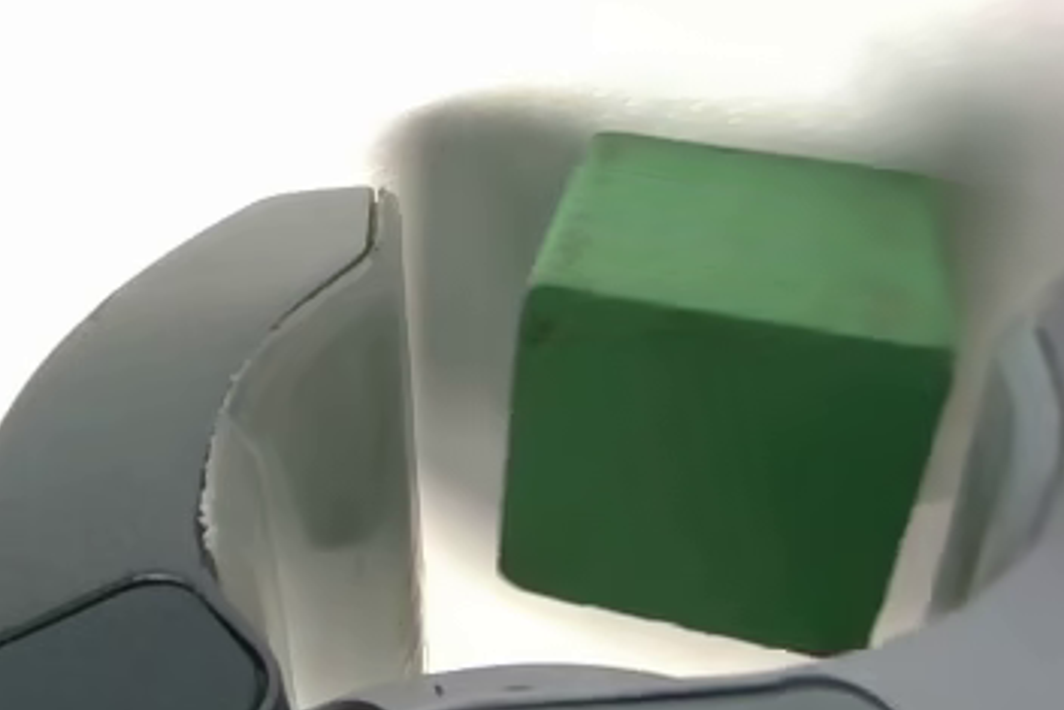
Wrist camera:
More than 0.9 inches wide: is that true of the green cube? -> yes
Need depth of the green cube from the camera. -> Roughly 4.2 inches from the viewpoint.
